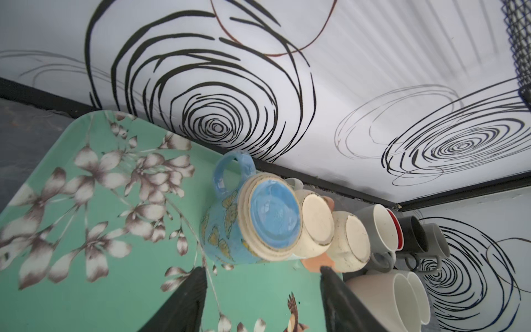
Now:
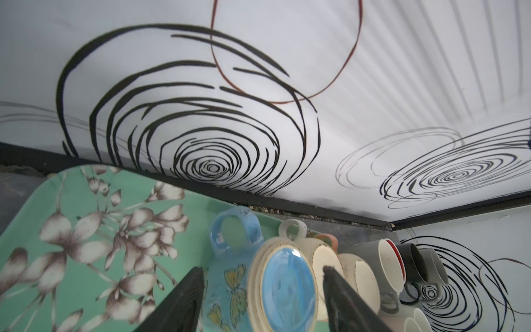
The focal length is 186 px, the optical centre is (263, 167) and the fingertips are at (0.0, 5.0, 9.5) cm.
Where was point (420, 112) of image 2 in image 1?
[411, 66]
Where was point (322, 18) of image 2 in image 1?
out of view
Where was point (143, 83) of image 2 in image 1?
[154, 35]
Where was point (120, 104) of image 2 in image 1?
[136, 56]
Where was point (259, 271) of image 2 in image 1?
[249, 191]
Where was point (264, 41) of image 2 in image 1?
out of view
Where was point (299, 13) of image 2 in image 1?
out of view
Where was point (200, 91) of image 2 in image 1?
[202, 43]
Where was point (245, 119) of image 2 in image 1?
[243, 74]
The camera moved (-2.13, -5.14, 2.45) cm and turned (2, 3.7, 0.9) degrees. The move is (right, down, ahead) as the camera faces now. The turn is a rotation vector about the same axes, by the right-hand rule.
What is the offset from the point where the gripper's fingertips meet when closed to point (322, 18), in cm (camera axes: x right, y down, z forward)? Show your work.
Match in image 1: out of view, so can't triangulate
Depth by eye ≈ 13.7 cm
Right of the camera ≈ 4.4 cm
Down from the camera ≈ -10.4 cm
From the fingertips = (right, down, depth) - fingertips = (4.4, -10.4, 13.7) - (0.0, 5.0, 9.5) = (4.4, -15.4, 4.2) cm
Between the fingers? no
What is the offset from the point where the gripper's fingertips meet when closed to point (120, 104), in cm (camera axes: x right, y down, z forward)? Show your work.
Match in image 1: (136, 56)
Lens distortion: small, but non-square pixels can throw off triangulation
Depth by eye ≈ 17.9 cm
Right of the camera ≈ -13.8 cm
Down from the camera ≈ -5.8 cm
From the fingertips = (right, down, depth) - fingertips = (-13.8, -5.8, 17.9) - (0.0, 5.0, 9.5) = (-13.8, -10.8, 8.4) cm
Between the fingers? no
